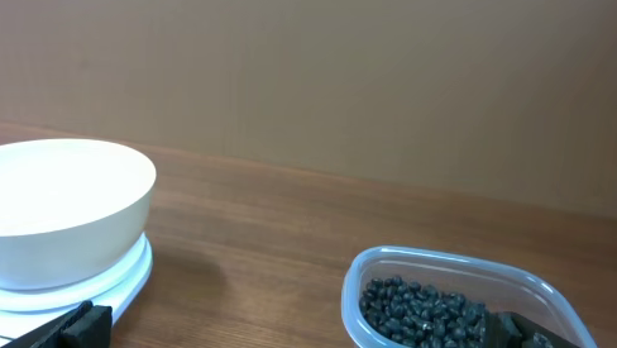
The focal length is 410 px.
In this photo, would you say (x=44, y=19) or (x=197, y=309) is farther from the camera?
(x=44, y=19)

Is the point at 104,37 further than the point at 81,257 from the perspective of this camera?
Yes

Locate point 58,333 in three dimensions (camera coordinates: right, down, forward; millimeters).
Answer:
(-48, 31, 76)

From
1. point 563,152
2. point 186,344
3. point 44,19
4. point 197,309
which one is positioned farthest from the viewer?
point 44,19

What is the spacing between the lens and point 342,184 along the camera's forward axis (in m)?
0.61

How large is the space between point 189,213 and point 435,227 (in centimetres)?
30.8

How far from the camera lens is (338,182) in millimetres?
612

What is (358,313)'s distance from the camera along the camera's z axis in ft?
0.88

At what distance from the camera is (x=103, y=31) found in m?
0.60

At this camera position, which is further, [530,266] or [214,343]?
[530,266]

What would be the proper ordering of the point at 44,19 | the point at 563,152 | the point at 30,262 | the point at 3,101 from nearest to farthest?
the point at 30,262 → the point at 563,152 → the point at 44,19 → the point at 3,101

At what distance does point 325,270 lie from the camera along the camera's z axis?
41.9 centimetres

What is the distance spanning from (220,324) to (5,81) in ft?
1.98

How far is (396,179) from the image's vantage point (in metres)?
0.62

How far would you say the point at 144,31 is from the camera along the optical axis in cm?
59.2

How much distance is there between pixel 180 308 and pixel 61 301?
3.64 inches

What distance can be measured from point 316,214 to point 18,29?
0.55 m

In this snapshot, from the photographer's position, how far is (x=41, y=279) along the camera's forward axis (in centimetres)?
27.6

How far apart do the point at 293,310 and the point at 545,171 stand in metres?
0.43

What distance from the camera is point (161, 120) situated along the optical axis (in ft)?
2.12

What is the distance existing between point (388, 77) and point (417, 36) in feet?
0.21

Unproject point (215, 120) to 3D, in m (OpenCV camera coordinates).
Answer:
(-0.144, -0.082, 0.632)

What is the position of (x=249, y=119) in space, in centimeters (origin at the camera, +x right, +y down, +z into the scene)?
(-8.9, -8.2, 62.2)
